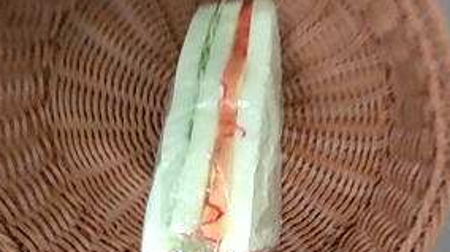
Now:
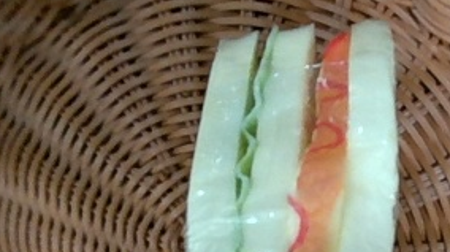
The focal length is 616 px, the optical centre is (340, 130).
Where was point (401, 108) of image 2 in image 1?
[313, 23]
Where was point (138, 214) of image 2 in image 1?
[156, 88]
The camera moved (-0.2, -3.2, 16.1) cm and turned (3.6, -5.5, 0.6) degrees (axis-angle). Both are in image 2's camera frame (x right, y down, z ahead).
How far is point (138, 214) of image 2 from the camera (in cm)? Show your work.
Match in image 1: (156, 88)
Lens distortion: small
Corrected for the turn = (156, 88) rotated by (-3.6, 5.5, -0.6) degrees = (219, 129)
Parallax in y = 129 − 214 = -85 px
Pixels from centre = 129 − 130 = -1 px
Depth = (focal length × move down − pixels from centre × move ahead) / parallax = (616 × (-3.2) − (-1) × 16.1) / (-85) = (-1971.2 − (-16.1)) / (-85) = -1955.1 / (-85) = 23.0 cm
